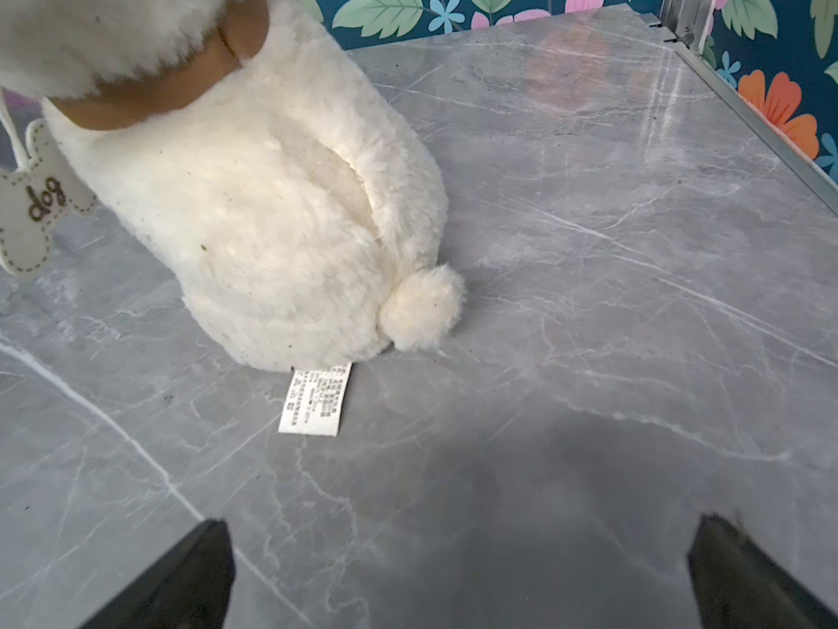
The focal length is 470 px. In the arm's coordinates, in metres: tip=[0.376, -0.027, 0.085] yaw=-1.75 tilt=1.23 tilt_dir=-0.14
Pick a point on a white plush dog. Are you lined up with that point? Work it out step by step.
White plush dog: pixel (229, 197)
Where the gripper would land if lowered straight down: (464, 624)
Gap right in the picture ≈ -0.064 m
Gap up in the picture ≈ 0.085 m
Picture right, in the arm's axes = (cos(yaw), sin(yaw)) = (cos(-1.75), sin(-1.75)) = (-0.178, -0.984)
Picture up, in the arm's axes = (-sin(yaw), cos(yaw)) = (0.984, -0.178)
Move = gap right × picture right + gap up × picture up = -0.064 × (-0.178, -0.984) + 0.085 × (0.984, -0.178) = (0.095, 0.048) m
New position = tip + move = (0.376, -0.027) + (0.095, 0.048) = (0.471, 0.021) m
Distance to move = √(0.095² + 0.048²) = 0.106 m
Lined up (within 0.02 m)? 0.106 ≥ 0.02, so no
